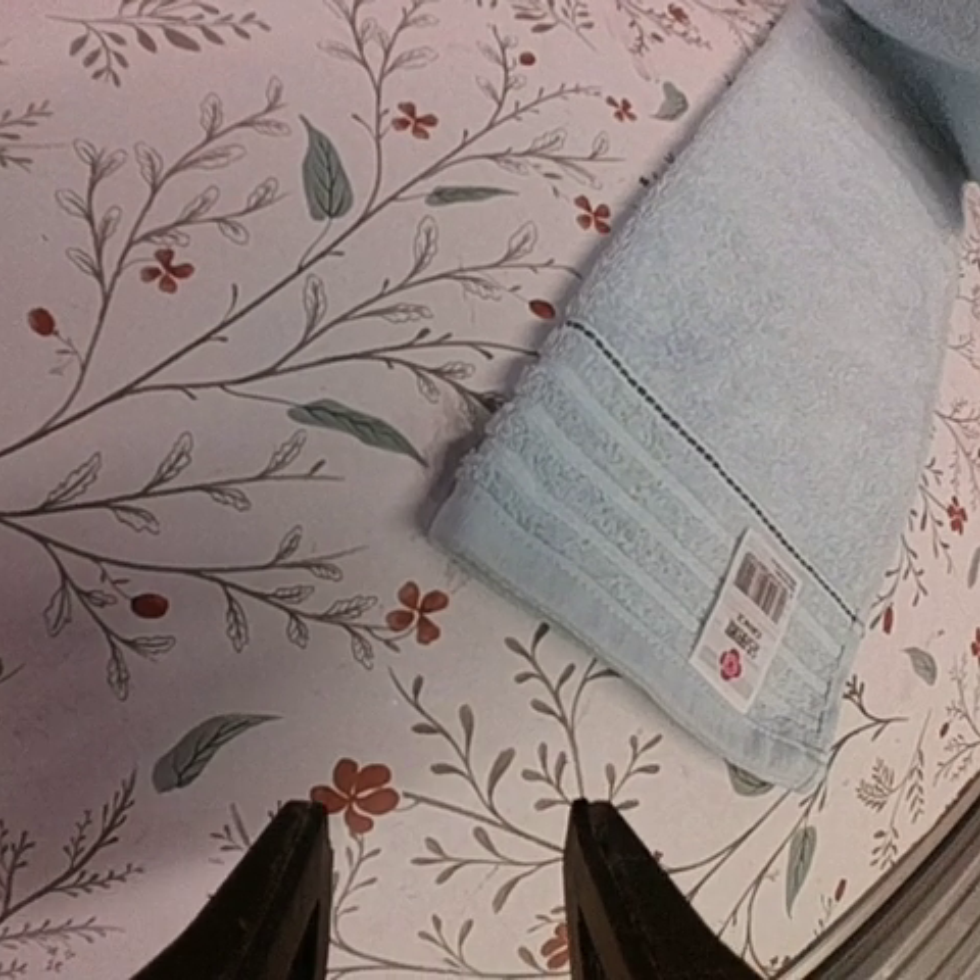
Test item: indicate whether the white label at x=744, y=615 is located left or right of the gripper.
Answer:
right
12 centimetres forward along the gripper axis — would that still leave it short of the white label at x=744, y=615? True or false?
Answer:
false
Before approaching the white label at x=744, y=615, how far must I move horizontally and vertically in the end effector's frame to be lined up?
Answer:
8.9 centimetres to the right, 3.3 centimetres down
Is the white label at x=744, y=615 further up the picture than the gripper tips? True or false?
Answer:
true
